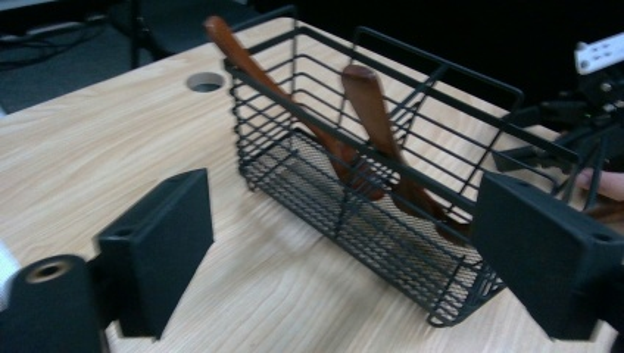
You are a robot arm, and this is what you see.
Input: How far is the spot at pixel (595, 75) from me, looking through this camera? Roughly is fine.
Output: 27 centimetres.
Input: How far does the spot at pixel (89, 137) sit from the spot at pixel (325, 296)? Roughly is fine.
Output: 29 centimetres.
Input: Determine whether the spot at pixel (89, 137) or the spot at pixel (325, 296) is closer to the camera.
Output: The spot at pixel (325, 296).
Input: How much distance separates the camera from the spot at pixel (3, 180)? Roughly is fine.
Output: 28 centimetres.
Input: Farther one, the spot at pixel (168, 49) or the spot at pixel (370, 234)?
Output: The spot at pixel (168, 49).
